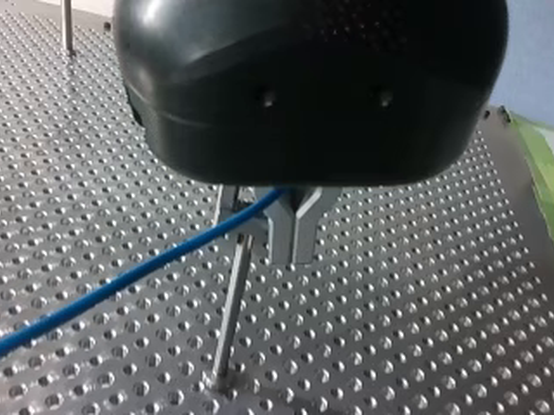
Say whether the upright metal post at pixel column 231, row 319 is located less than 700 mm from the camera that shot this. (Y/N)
Y

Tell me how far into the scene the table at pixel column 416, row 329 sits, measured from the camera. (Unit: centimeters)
37.0 cm

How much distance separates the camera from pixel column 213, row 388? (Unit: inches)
11.6 in

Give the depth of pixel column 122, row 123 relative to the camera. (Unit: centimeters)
52.2 cm

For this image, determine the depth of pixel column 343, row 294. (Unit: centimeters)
38.1 cm

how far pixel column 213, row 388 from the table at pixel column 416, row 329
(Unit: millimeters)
154 mm

